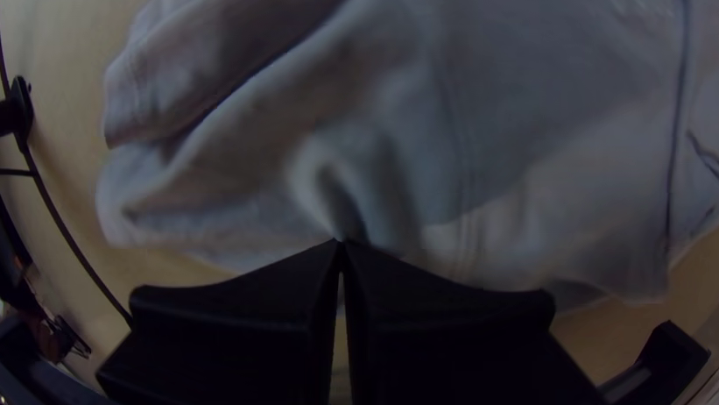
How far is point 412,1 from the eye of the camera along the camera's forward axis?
7.4 centimetres

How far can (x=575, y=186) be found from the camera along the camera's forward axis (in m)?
0.095

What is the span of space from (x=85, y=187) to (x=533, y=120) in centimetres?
22.8

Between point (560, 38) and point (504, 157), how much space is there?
0.048 m

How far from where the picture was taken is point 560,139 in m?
0.090

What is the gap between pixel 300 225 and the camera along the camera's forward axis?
11.1 cm

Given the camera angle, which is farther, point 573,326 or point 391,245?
point 573,326

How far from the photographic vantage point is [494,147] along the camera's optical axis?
91mm

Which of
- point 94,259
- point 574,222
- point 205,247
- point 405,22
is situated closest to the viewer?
point 405,22

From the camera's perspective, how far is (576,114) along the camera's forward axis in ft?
0.282

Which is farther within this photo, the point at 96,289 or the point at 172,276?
the point at 96,289

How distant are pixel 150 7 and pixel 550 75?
6.18 inches

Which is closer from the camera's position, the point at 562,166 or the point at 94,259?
the point at 562,166

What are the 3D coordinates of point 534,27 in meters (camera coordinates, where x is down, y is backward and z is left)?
(-0.056, -0.075, -0.060)

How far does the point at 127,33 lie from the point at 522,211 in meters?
0.179

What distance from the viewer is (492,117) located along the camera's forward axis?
3.44 inches

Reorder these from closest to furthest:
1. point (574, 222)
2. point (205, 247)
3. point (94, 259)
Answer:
1. point (574, 222)
2. point (205, 247)
3. point (94, 259)

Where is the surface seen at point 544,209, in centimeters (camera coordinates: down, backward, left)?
(0.4, -9.9, -7.0)

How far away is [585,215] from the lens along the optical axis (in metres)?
0.099

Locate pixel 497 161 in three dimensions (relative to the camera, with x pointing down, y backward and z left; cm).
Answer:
(-1.3, -9.3, -4.7)

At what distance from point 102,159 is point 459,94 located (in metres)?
0.169

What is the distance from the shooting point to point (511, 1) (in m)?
0.073

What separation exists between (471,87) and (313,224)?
73 mm
